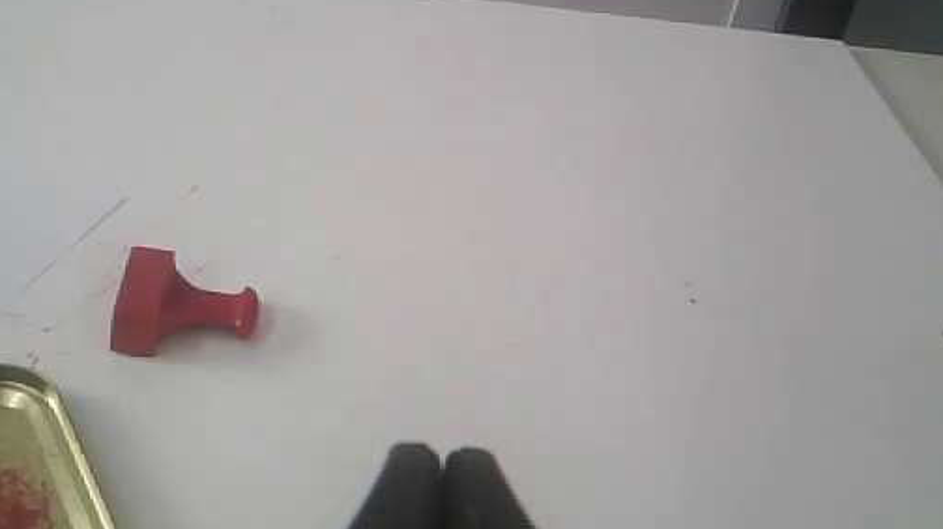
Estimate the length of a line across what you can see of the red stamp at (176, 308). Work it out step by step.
Real span ≈ 5.4 cm
Edge pixels: (117, 297), (257, 324)
Apparent span = sqrt((257 - 117)^2 + (324 - 297)^2) = 143 px
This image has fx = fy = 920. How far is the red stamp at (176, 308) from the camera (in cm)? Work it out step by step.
Distance from the camera = focal length * real span / apparent span = 920 * 5.4 / 143 = 34.7 cm
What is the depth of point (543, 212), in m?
0.469
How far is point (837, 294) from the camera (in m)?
0.435
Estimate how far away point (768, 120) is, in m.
0.575
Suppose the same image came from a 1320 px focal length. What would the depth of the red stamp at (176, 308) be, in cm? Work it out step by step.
Distance from the camera = focal length * real span / apparent span = 1320 * 5.4 / 143 = 49.8 cm
